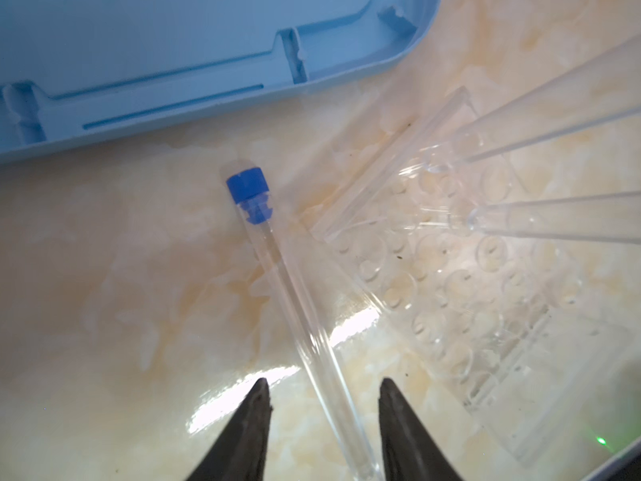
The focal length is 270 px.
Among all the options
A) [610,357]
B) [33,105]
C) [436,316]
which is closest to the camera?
[33,105]

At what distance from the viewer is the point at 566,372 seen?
0.522 ft

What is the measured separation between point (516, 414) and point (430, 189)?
0.13m

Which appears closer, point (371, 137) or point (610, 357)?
point (371, 137)

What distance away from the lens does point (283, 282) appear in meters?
0.13

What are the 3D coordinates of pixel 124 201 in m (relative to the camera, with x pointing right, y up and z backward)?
(-0.083, 0.016, -0.115)

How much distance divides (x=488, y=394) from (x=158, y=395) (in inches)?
6.74

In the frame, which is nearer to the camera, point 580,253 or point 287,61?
point 287,61

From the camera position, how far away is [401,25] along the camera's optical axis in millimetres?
124

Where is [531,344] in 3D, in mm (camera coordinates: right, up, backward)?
(121, -55, -153)

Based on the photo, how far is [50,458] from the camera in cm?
11.7

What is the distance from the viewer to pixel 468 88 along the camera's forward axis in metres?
0.14

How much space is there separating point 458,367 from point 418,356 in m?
0.03

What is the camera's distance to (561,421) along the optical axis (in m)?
0.16

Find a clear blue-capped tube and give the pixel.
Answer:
(248, 191)

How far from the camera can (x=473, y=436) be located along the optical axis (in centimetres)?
15.1

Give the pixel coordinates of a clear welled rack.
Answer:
[468,283]

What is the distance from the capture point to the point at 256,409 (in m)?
0.08

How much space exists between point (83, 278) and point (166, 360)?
0.05 metres
